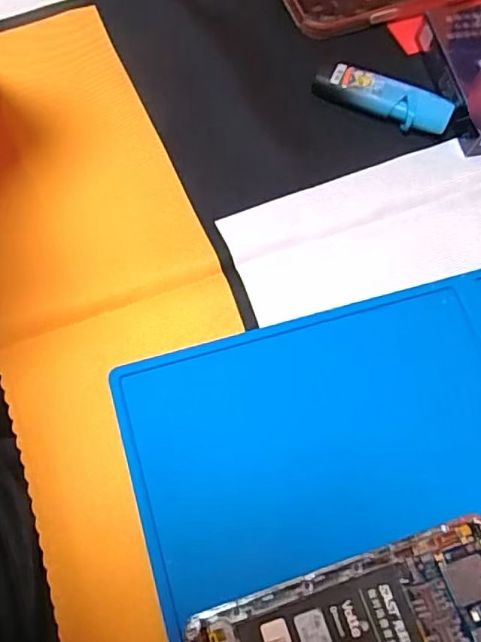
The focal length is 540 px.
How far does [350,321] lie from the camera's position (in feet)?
0.948

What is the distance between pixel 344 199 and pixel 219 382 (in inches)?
5.14

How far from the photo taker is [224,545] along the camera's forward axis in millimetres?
247

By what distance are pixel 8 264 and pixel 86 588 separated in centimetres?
16.7

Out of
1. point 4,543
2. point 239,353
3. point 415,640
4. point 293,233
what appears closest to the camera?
point 415,640

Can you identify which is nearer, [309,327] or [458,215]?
[309,327]

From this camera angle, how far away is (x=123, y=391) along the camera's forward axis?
0.875 feet

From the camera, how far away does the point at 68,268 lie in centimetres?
28.9

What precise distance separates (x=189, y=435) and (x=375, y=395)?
9.6cm

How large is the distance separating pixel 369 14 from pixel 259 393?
25.7 centimetres

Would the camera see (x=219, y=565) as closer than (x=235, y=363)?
Yes

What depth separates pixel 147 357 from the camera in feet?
0.895

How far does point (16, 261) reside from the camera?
28.5cm

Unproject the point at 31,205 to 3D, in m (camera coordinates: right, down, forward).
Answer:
(-0.119, -0.066, 0.300)

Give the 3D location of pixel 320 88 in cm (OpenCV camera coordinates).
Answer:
(4.8, -14.2, 33.7)

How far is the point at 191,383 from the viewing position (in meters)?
0.273

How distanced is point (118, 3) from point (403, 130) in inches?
8.44

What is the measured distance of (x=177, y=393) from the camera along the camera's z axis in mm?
271

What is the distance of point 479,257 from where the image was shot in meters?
0.312

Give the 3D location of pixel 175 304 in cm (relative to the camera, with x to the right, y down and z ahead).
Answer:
(-3.5, -0.9, 28.6)

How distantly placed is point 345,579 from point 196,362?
0.118 m

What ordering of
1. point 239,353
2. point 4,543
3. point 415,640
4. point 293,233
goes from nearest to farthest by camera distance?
point 415,640, point 239,353, point 293,233, point 4,543

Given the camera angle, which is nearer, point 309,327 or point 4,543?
point 309,327
